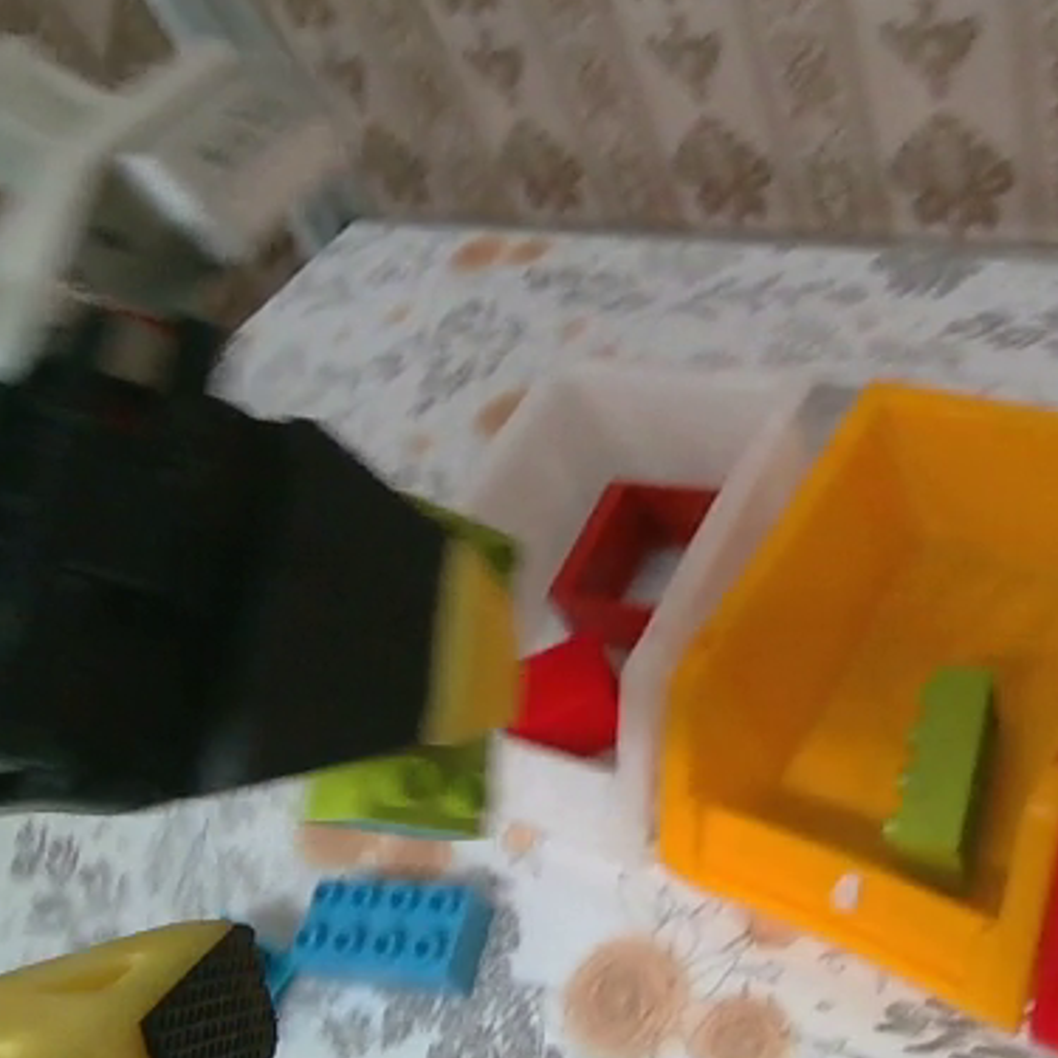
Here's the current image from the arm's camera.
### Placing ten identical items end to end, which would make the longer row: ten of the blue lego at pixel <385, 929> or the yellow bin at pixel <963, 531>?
the yellow bin

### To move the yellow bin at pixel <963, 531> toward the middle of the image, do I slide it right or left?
left

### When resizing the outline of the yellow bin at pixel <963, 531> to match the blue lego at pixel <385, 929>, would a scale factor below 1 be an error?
no

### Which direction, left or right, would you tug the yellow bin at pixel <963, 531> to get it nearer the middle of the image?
left

